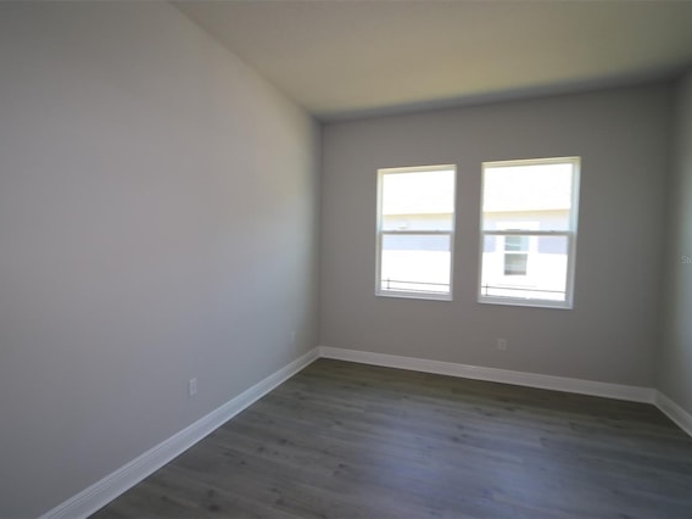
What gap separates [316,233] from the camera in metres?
4.00

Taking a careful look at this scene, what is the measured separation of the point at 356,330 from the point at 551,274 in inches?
84.5

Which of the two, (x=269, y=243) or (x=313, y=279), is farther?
(x=313, y=279)

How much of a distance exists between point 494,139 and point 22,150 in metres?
3.60

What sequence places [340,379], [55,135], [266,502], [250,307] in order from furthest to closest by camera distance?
[340,379], [250,307], [266,502], [55,135]

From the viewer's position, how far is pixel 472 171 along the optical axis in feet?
11.5

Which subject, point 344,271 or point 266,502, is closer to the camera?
point 266,502

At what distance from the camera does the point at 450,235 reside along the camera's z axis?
144 inches

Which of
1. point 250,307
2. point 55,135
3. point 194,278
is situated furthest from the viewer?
point 250,307

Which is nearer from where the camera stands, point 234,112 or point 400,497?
point 400,497

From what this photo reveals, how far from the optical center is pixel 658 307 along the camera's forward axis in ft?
10.1

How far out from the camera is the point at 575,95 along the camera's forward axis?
10.4ft

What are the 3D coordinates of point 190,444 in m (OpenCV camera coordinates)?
(-1.07, 1.27, 2.24)

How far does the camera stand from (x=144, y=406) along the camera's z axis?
194 centimetres

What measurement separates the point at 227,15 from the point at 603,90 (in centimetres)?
324

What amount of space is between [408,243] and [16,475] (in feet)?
11.4

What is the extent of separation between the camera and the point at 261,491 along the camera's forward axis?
72.7 inches

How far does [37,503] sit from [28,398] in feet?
1.60

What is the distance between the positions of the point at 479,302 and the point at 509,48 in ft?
7.48

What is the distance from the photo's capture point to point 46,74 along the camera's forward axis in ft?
4.66

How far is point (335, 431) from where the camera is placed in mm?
2465

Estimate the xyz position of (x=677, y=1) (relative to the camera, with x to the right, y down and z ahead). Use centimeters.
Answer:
(193, -150, 200)

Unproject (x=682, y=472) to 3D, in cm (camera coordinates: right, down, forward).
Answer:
(208, 132, 213)
